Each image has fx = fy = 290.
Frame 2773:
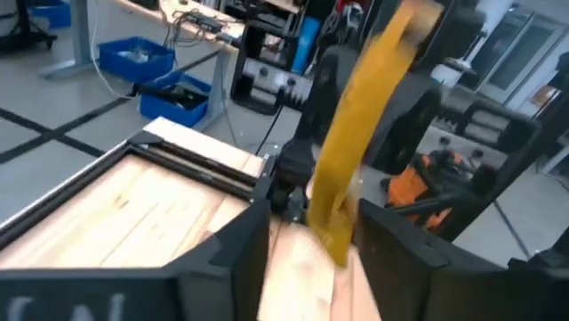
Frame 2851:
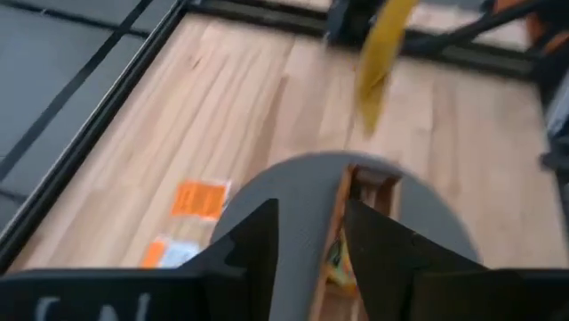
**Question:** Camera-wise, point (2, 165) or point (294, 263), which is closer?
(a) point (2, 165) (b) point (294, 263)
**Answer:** b

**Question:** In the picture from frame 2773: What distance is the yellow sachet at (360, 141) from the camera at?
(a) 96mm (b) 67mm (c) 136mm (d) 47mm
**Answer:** a

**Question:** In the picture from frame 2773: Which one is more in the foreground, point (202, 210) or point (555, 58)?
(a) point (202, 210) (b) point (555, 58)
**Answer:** a

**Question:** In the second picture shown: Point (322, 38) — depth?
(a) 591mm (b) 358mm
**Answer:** a

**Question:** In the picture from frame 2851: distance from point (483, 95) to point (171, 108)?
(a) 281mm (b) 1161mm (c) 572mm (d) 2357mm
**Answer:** c

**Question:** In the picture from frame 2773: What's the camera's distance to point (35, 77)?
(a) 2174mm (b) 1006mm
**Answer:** a

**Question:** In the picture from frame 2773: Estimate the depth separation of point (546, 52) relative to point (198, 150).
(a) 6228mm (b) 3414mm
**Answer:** b

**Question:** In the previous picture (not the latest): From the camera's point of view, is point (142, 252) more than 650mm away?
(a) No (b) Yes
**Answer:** a

